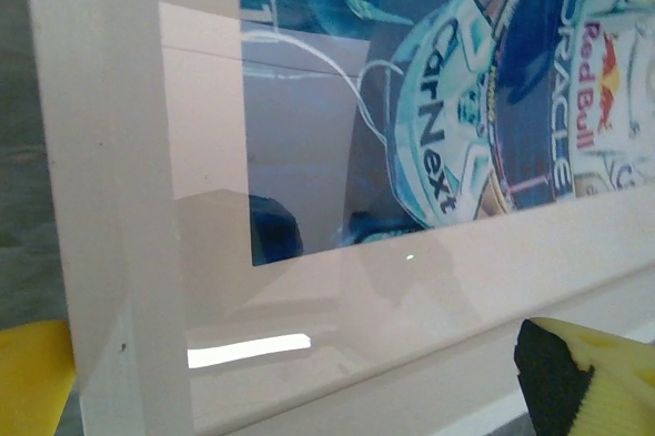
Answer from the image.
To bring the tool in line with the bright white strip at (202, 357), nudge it left.
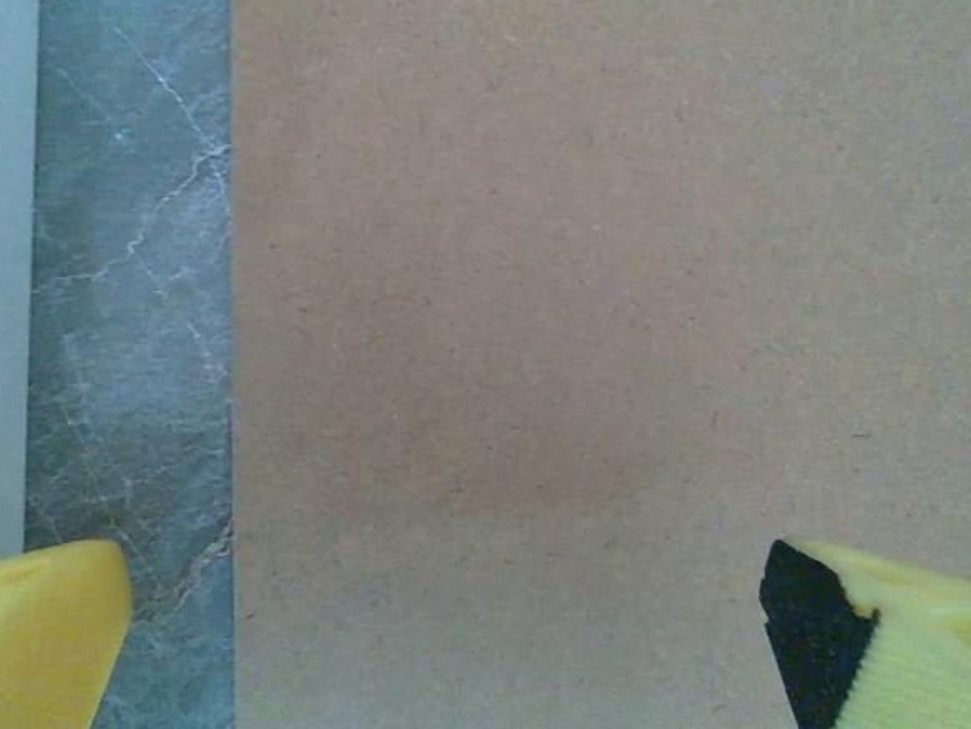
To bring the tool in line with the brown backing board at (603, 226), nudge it right.
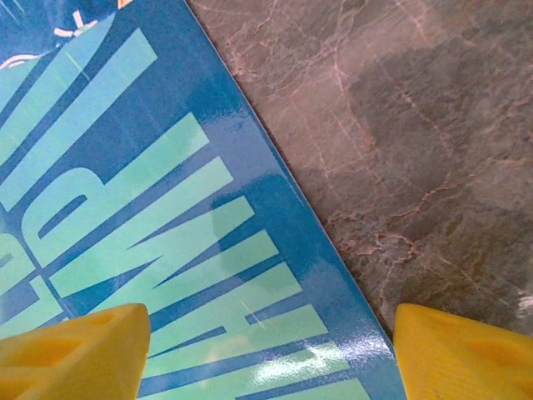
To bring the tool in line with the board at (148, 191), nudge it left.
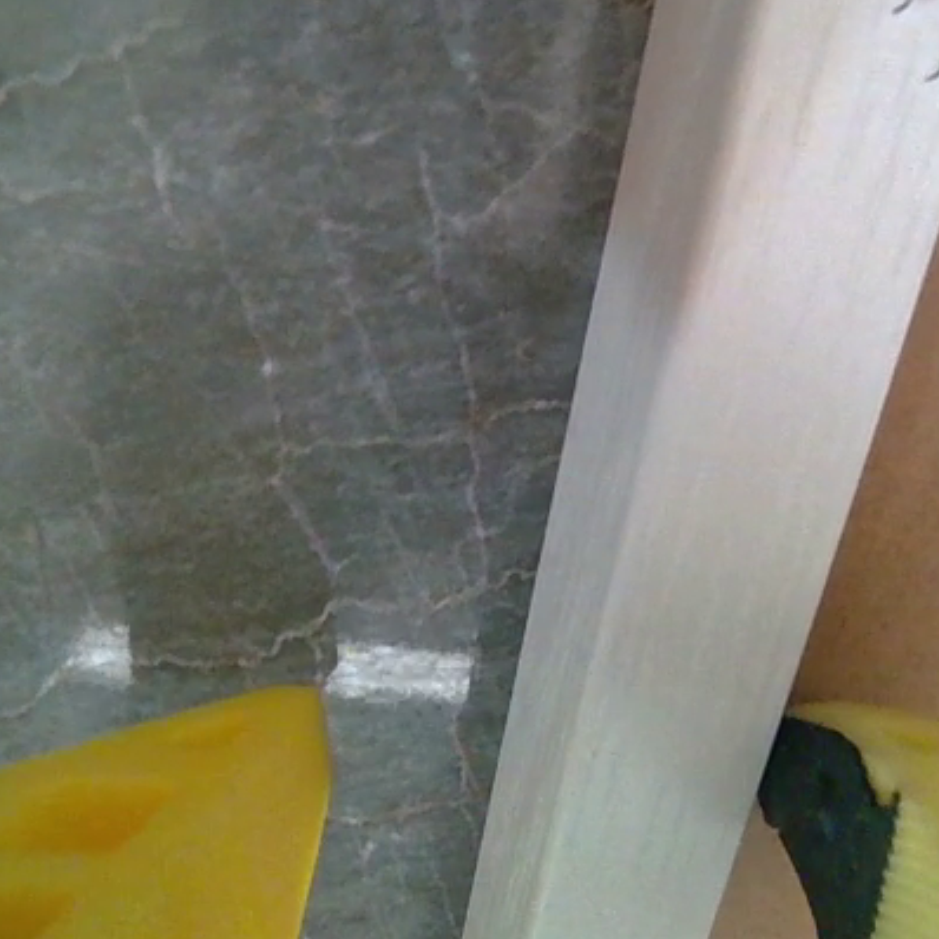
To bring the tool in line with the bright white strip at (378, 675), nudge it left.
